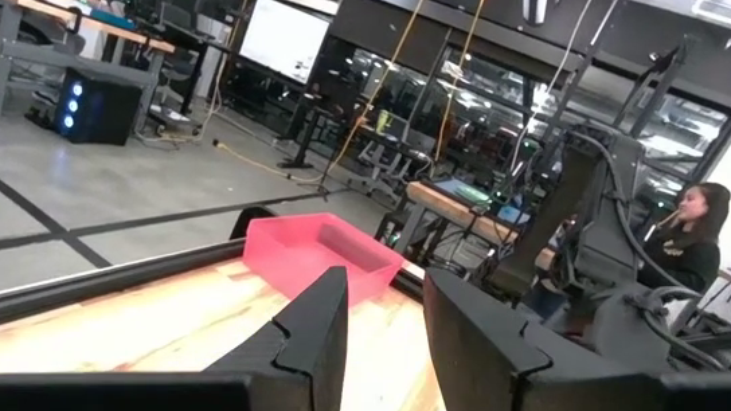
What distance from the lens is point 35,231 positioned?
1.828 meters

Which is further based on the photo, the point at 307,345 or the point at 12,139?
the point at 12,139

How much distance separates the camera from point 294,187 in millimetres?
4123

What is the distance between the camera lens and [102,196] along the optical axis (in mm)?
2390

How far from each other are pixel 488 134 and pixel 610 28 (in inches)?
53.55

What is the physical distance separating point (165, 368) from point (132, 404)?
431 mm

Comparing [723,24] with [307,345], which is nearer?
[307,345]

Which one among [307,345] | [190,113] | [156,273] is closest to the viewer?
[307,345]

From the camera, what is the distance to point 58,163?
2522 mm

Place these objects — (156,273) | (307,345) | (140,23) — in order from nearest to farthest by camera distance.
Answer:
(307,345)
(156,273)
(140,23)

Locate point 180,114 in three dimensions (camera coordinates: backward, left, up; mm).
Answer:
(-4180, 1815, 889)

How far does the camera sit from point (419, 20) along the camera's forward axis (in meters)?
4.342

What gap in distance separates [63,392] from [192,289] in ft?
1.806

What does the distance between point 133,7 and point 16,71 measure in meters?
0.932

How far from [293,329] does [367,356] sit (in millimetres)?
534

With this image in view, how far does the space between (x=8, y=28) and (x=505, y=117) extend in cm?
386.4

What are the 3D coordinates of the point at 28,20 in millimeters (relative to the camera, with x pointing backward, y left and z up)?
(-2675, 2164, 1188)

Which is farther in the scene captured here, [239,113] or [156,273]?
[239,113]

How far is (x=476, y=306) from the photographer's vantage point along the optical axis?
0.082 m

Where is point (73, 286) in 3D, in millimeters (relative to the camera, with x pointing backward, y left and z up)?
(-434, 304, -84)

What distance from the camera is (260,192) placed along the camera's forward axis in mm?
3566

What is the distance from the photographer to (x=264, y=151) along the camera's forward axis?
15.725 feet

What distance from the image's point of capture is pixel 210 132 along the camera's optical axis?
4.645 meters
